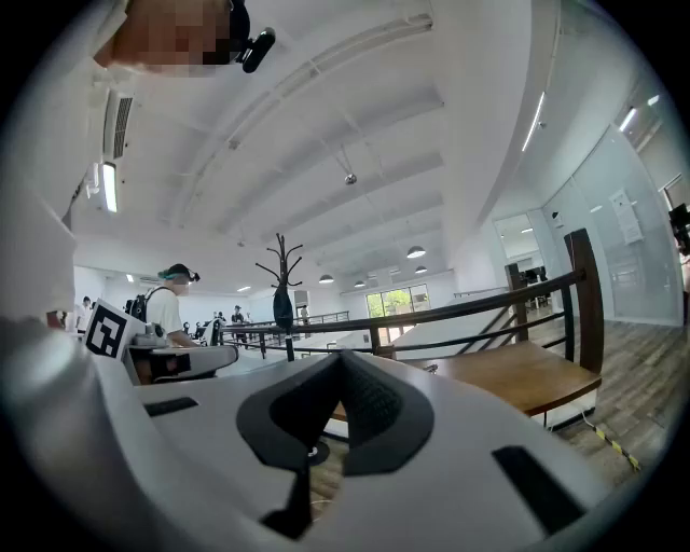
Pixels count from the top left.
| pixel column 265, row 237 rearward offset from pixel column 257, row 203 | 159 centimetres |
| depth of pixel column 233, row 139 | 163 centimetres |
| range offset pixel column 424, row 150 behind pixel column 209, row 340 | 68 centimetres |
